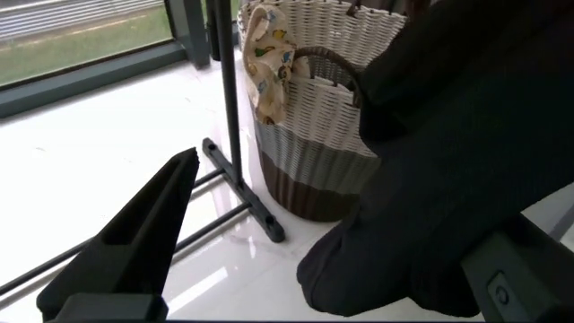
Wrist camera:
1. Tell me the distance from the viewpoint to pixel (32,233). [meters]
0.755 m
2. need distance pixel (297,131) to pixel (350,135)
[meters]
0.103 m
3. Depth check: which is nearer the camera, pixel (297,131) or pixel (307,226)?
Pixel (297,131)
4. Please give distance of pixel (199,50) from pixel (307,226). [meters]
0.834 m
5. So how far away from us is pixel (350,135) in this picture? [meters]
0.535 m
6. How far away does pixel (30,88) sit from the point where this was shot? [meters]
1.014 m
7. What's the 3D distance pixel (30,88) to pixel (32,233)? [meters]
0.566 m
